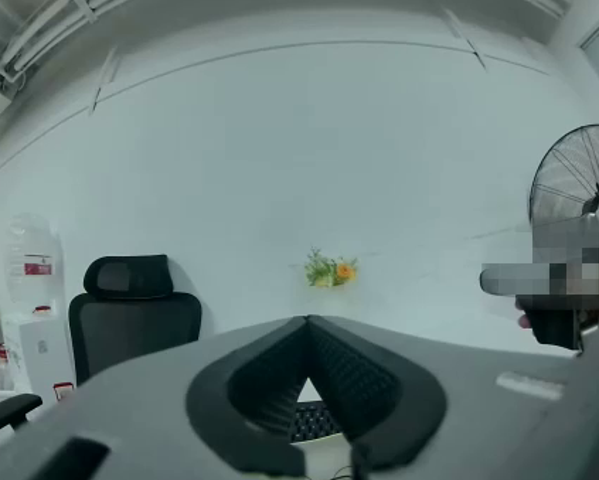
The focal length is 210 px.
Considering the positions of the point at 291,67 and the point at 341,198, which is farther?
the point at 291,67

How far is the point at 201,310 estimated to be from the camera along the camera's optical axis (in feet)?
2.357

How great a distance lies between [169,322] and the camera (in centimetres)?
66.0

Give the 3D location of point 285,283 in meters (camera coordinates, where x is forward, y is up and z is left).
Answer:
(0.739, -0.153, 0.049)

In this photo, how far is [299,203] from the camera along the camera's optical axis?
2.497 feet

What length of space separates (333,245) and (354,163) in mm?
324

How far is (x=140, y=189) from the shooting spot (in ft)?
2.623

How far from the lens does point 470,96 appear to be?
773 mm

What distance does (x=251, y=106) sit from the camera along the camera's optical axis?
0.807 metres

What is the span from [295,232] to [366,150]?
0.424 metres

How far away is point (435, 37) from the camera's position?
0.817 meters

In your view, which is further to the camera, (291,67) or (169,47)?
(169,47)

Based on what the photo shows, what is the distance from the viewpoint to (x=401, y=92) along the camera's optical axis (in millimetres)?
786

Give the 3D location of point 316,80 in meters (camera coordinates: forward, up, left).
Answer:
(0.807, 0.721, -0.080)

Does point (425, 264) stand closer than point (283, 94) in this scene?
Yes

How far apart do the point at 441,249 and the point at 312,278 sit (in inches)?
19.65

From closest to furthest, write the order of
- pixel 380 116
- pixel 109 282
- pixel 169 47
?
pixel 109 282 < pixel 380 116 < pixel 169 47

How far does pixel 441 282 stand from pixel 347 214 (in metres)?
0.437

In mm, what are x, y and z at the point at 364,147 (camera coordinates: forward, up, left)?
(768, 357, -258)

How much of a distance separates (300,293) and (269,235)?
231 mm

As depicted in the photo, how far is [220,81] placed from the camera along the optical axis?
0.831 meters

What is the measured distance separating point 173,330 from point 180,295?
126 mm

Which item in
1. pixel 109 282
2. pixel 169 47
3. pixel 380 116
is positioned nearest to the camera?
pixel 109 282
